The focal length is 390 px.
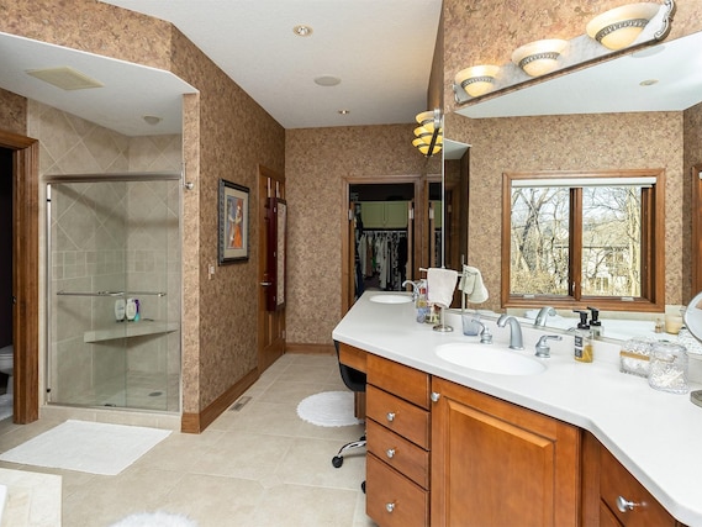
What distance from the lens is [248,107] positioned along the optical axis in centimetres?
370

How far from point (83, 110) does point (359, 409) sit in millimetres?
3212

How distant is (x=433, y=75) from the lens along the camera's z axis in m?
2.94

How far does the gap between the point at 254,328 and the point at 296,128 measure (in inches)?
96.8

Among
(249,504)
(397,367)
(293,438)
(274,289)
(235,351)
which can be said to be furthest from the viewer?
(274,289)

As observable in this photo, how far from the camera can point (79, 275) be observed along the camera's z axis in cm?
336

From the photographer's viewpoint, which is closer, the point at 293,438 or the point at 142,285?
the point at 293,438

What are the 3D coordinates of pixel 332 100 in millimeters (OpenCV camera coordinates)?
(-179, -1585, 3849)

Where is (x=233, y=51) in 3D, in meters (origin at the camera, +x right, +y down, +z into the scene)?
(-0.84, -1.52, 2.84)

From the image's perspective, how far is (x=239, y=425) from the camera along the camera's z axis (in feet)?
9.58

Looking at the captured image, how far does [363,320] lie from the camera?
2.37 m

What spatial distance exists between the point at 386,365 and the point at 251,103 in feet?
10.0

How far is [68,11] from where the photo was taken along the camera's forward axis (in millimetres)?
2206

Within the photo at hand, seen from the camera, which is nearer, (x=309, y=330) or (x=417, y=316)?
(x=417, y=316)

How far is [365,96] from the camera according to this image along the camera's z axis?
3.75 m

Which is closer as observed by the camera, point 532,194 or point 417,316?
point 532,194

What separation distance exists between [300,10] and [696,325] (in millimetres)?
2446

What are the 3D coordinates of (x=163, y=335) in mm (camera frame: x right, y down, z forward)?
(-1769, 677, 3737)

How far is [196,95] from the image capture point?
279cm

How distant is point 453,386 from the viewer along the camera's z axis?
4.50 feet

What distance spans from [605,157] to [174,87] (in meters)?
2.60

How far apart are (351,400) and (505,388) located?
2.33 meters

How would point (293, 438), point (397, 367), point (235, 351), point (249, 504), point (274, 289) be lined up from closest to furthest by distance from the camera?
point (397, 367)
point (249, 504)
point (293, 438)
point (235, 351)
point (274, 289)
